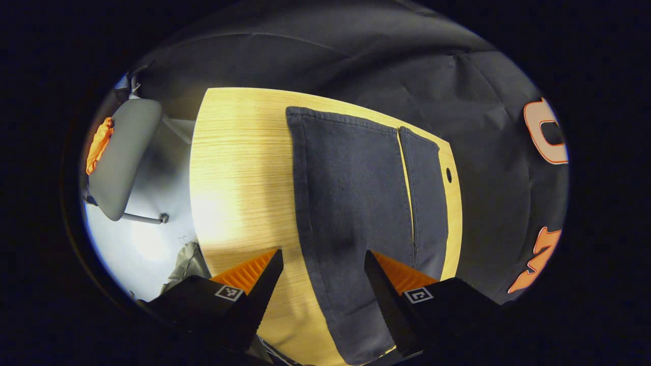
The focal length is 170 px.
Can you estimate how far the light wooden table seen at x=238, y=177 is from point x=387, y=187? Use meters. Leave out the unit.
0.222
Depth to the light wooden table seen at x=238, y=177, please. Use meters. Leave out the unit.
0.154
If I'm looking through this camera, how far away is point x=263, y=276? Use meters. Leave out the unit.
0.097
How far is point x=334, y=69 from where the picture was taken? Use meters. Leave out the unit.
0.476
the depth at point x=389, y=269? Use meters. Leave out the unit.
0.106
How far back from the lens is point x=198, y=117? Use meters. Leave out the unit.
0.132
